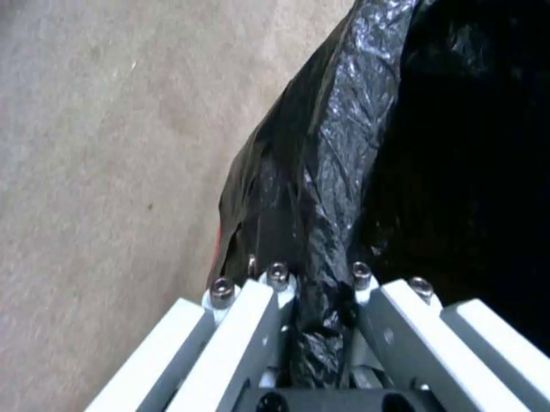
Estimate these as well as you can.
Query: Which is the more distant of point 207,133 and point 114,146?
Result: Point 207,133 is further.
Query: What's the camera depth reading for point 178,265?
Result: Roughly 38.7cm.
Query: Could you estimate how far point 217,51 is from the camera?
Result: It's about 50.2cm away.
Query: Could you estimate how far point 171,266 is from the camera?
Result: It's roughly 38.2cm from the lens.
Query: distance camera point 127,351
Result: Looks like 33.6cm.
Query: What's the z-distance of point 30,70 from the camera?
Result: It's roughly 36.5cm from the lens.
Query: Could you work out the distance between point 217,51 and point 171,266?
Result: It comes to 29.8cm.
